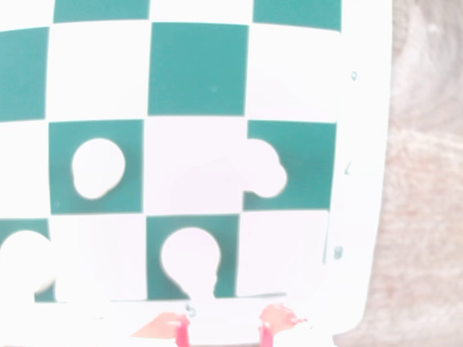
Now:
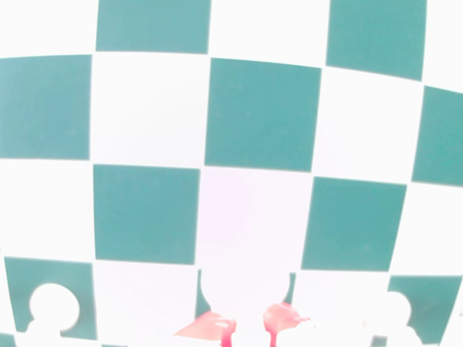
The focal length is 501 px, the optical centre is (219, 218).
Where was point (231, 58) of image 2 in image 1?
out of view
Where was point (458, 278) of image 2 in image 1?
[332, 126]
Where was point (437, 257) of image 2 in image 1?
[299, 101]
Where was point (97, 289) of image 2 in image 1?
out of view
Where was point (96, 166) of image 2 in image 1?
out of view
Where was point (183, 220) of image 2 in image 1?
[36, 75]
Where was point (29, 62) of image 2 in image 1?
out of view
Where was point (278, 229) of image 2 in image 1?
[122, 75]
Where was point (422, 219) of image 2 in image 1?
[271, 60]
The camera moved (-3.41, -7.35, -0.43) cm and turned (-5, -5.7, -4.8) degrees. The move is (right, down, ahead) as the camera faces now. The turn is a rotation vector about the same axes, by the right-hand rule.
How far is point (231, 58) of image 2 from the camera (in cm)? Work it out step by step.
Same point in image 1: out of view, so can't triangulate
Depth ~ 15.2 cm
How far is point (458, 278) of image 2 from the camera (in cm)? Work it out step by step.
Same point in image 1: (332, 126)
Lens distortion: too large to triangulate
Depth ~ 18.7 cm
